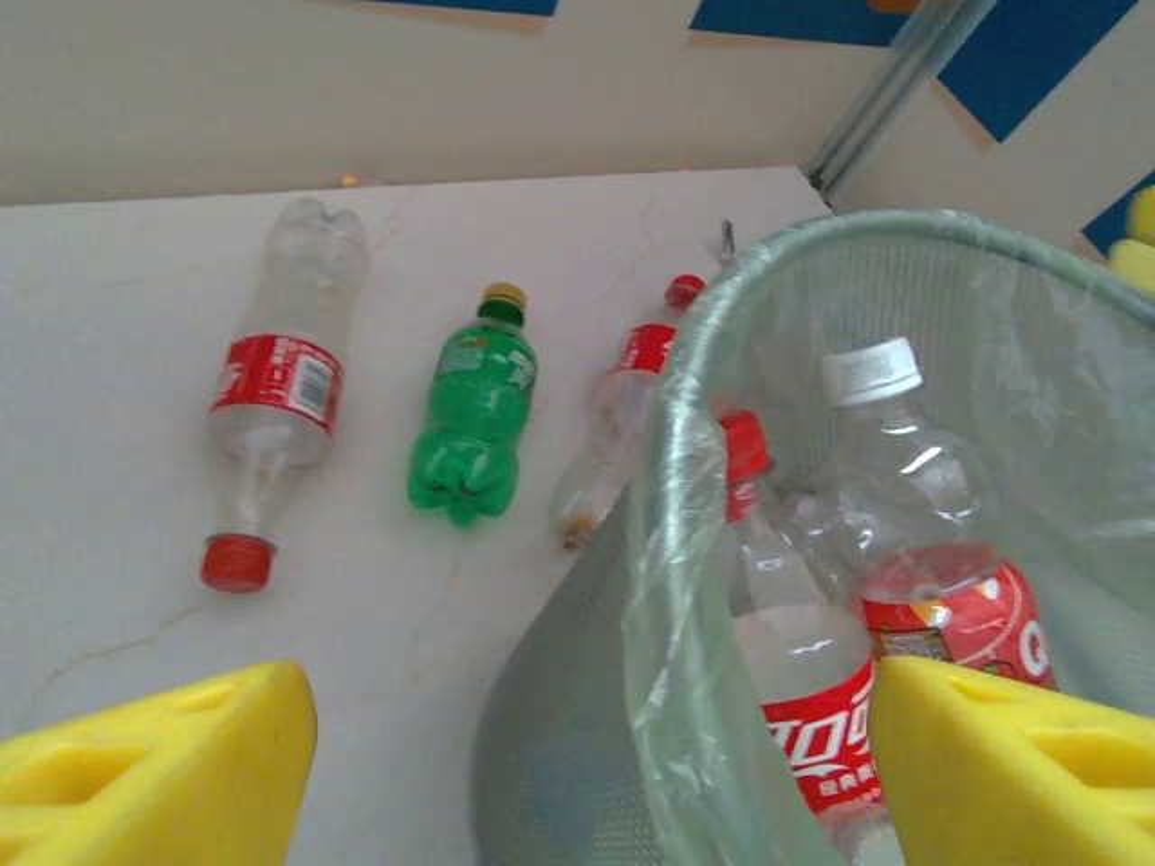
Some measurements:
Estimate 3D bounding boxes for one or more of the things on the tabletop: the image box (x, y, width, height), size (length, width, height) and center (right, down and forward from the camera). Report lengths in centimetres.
1. green plastic bottle: [408, 283, 130, 244]; [15.7, 5.7, 6.1]; [-5.9, -2.3, 43.0] cm

